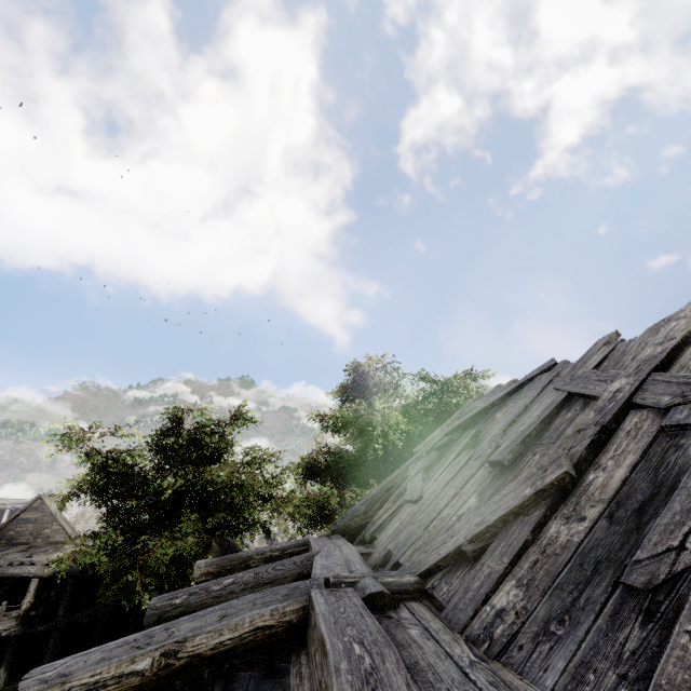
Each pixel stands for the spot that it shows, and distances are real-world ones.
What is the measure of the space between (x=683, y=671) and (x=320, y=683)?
1.78 m

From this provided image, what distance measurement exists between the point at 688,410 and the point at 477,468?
8.55ft

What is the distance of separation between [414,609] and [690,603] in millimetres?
2015

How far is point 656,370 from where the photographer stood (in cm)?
322

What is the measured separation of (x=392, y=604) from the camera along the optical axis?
2.92 meters

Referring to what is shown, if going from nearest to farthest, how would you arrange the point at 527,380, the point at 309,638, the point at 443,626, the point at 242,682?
the point at 443,626, the point at 309,638, the point at 527,380, the point at 242,682

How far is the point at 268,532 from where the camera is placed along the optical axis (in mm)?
16625

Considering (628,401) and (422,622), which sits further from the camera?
(628,401)

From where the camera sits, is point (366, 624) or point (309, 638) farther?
point (309, 638)

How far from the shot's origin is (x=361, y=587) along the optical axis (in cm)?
312

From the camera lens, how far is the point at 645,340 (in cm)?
402

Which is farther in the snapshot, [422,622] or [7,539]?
[7,539]

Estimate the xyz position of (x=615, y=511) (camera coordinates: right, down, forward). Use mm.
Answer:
(1764, 1081, 2254)

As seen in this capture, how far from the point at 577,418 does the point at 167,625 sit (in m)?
4.50

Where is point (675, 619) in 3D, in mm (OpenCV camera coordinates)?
(1429, 1186, 1497)

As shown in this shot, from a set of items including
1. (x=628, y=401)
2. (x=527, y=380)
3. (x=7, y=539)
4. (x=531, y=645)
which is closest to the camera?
(x=531, y=645)

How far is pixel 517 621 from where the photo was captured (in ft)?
6.92

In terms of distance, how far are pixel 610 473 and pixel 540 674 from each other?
146 cm

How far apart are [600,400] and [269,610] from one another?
3700 mm

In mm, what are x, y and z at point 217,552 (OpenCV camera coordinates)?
(-2607, 4212, 7039)

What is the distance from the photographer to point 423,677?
6.07 ft

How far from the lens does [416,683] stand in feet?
5.88

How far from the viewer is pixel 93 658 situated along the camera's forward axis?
2.88m
